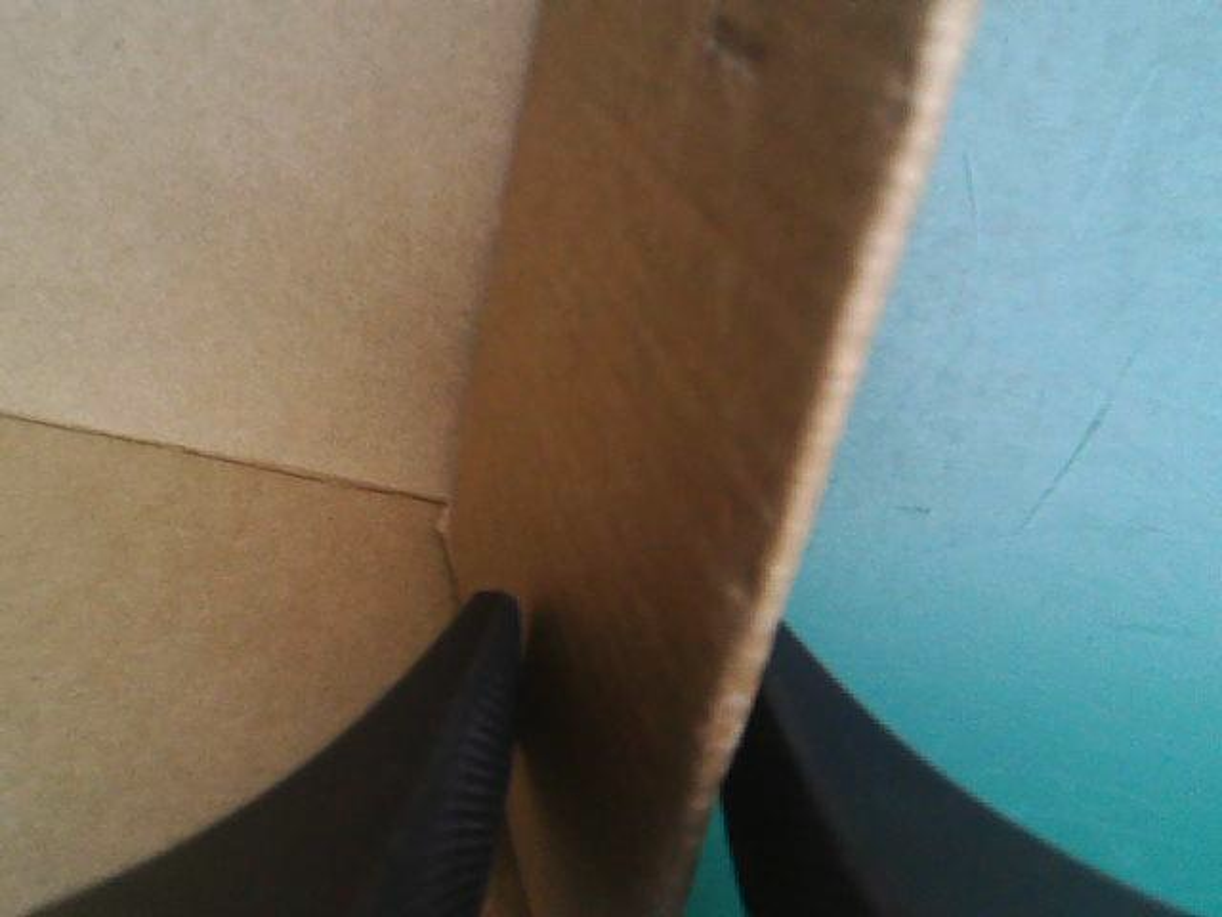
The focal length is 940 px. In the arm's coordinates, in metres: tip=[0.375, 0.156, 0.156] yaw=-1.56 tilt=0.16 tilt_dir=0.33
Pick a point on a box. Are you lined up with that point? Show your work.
Box: at (302, 342)
Where the gripper would land: (618, 661)
Error right in the picture ~ -0.063 m
Error up in the picture ~ 0.031 m
Picture right, in the arm's axes = (cos(yaw), sin(yaw)) = (cos(-1.56), sin(-1.56)) = (0.011, -1.000)
Picture up, in the arm's axes = (-sin(yaw), cos(yaw)) = (1.000, 0.011)
Move = error right * picture right + error up * picture up = -0.063 * (0.011, -1.000) + 0.031 * (1.000, 0.011) = (0.030, 0.063) m
New position = tip + move = (0.375, 0.156) + (0.030, 0.063) = (0.405, 0.219) m
Length of the move = sqrt(0.030**2 + 0.063**2) = 0.070 m
Lined up (within 0.02 m)? 0.070 >= 0.02, so no
